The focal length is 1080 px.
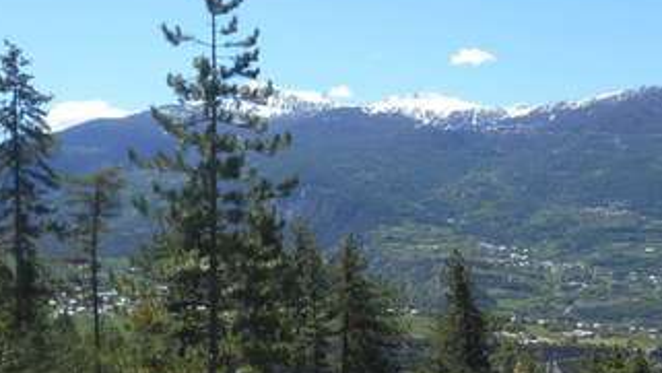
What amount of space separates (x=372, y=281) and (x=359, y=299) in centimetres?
176

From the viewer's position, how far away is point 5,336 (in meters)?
42.2

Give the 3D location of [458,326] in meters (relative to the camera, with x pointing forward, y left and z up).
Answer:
(51.78, -6.16, -6.76)

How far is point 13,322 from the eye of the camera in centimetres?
4336

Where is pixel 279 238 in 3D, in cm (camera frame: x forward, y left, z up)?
(4029, 192, -193)

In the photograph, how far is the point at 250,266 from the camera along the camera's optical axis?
34.6 meters

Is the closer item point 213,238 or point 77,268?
point 213,238

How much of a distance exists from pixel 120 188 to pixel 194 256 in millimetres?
12123

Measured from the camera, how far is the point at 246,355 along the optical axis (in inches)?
1419

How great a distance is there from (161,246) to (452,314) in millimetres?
18461

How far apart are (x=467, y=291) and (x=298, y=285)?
9937mm

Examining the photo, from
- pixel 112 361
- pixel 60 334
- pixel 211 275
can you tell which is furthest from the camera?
pixel 60 334

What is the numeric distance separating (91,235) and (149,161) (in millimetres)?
12372

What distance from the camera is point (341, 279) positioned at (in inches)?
1766

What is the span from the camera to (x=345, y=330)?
44.5m

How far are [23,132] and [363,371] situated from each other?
57.2ft

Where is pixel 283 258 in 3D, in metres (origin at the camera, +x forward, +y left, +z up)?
(39.33, 1.73, -2.64)

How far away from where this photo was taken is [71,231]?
42.6 m

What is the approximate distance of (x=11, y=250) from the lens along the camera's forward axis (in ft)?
142

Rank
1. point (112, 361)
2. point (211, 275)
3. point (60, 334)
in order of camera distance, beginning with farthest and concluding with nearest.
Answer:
point (60, 334) > point (112, 361) > point (211, 275)

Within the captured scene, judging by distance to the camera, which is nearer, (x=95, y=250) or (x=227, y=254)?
(x=227, y=254)

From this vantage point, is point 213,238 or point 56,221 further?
point 56,221

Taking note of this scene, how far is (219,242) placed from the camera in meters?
32.0
